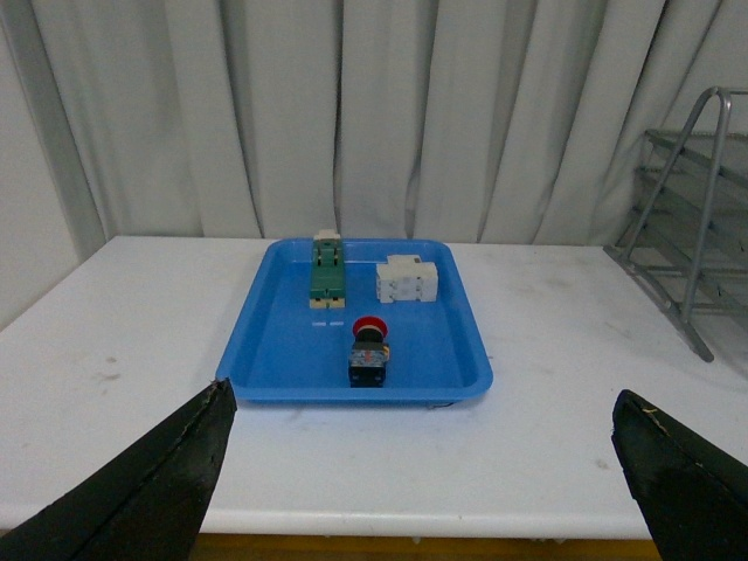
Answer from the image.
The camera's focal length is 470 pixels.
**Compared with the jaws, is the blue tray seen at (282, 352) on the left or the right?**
Left, that's it.

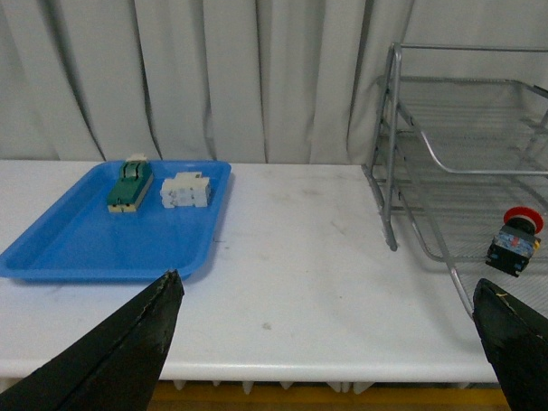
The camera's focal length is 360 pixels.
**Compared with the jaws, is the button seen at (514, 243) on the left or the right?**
Right, that's it.

